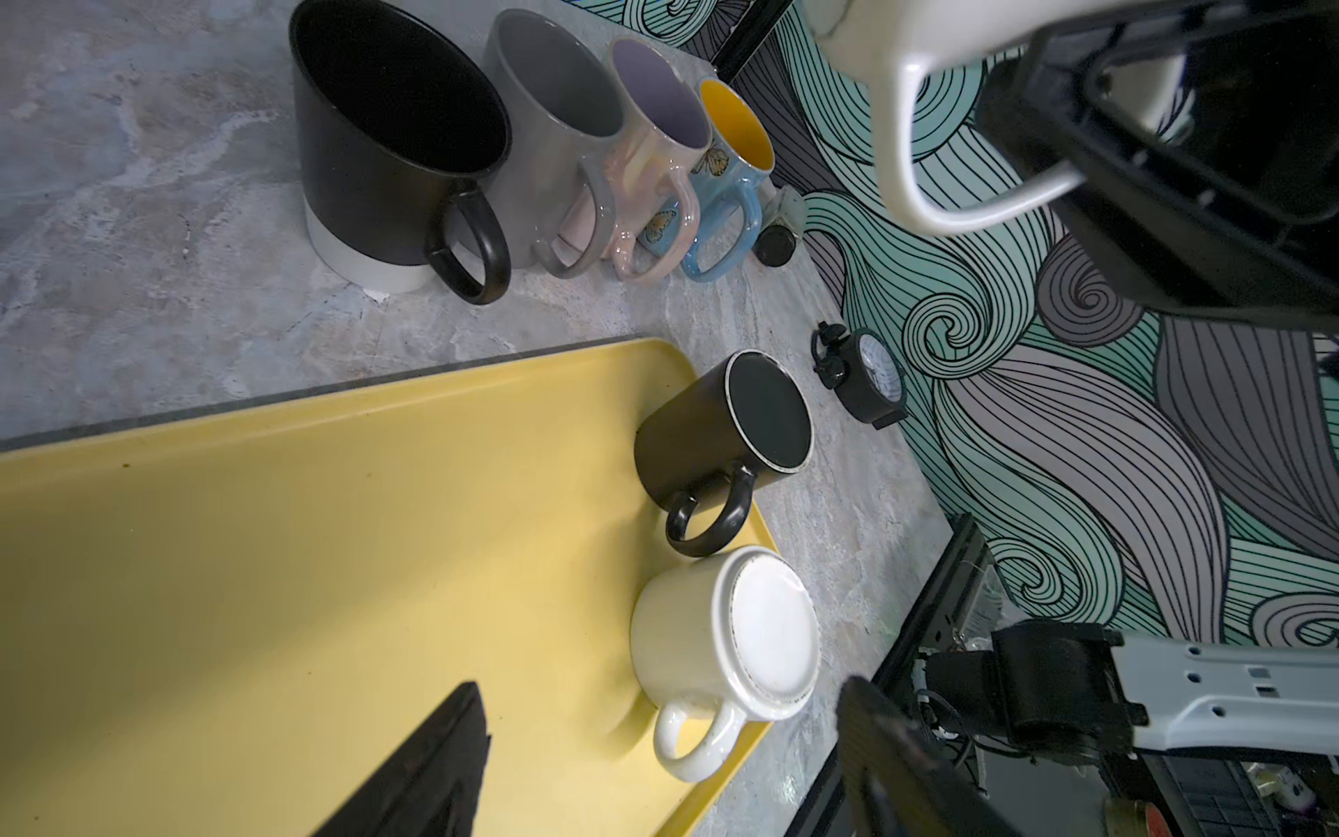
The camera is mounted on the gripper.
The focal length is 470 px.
### If you cropped rows off the top of the photo one at a time, which of the black mug seen at [727, 437] or the blue mug seen at [736, 164] would disappear first?
the blue mug

### Reading the picture as a north-up map, is the white mug seen at [722, 617] further north than the blue mug seen at [736, 164]?
no

### In a depth visualization where nearer surfaces are drawn brighter, which would appear darker, the white mug seen at [722, 617] or the blue mug seen at [736, 164]?
the blue mug

